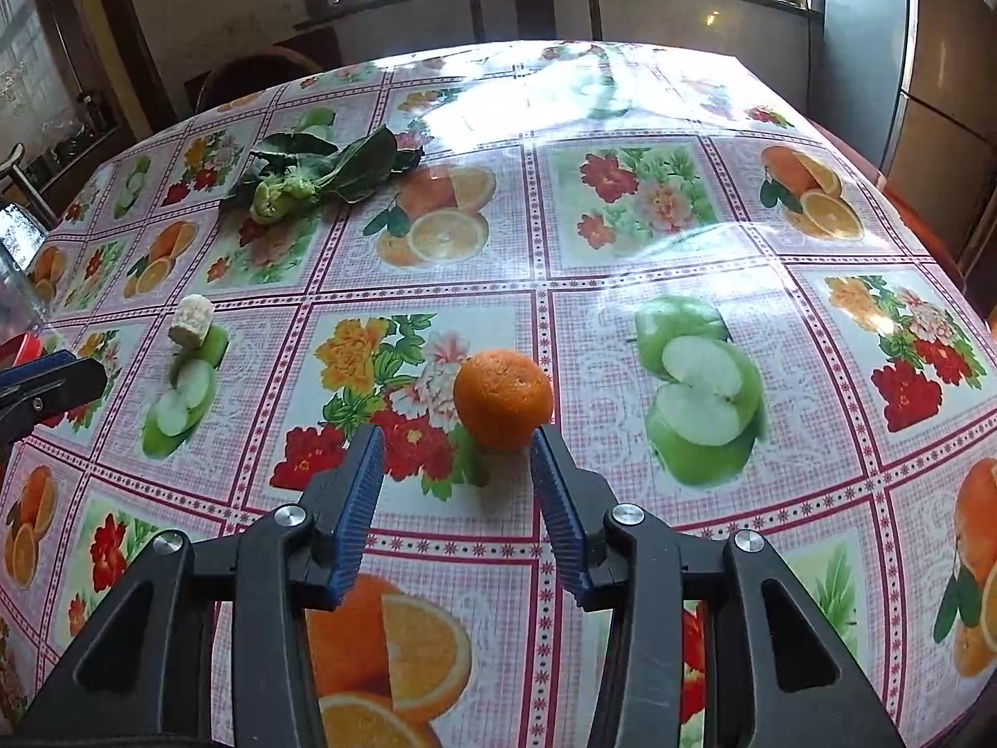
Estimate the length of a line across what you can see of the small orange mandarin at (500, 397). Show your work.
Actual size ≈ 3.2 cm
Opposite edges: (468, 430), (535, 363)
Apparent size = √((535 − 468)² + (430 − 363)²) = 95 px
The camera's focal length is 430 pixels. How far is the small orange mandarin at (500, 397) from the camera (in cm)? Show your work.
Distance from the camera = focal length × actual size / apparent size = 430 × 3.2 / 95 = 14.5 cm
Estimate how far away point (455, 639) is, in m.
0.107
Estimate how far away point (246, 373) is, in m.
0.197
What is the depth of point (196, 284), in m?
0.260
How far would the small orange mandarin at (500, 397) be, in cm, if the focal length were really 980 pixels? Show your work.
Distance from the camera = focal length × actual size / apparent size = 980 × 3.2 / 95 = 33.0 cm
